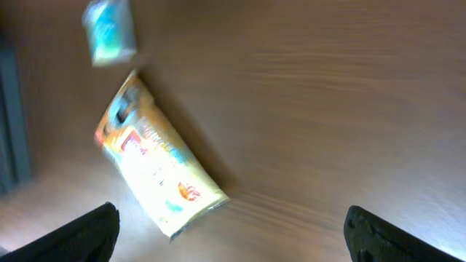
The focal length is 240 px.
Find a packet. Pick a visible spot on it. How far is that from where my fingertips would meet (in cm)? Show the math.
Where the fingertips would meet: pixel (230, 216), depth ≈ 9.5 cm
Packet: pixel (177, 192), depth ≈ 31.9 cm
Ahead = object depth − fingertip depth = 31.9 − 9.5 = 22.4 cm
Right of the fingertips ≈ -7.2 cm
Down from the fingertips ≈ 4.9 cm
Total distance = √(ahead² + right² + down²) = √(22.4² + (-7.2)² + 4.9²) = 24.0 cm
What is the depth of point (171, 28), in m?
0.306
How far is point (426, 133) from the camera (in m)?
0.209
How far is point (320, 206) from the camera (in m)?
0.265
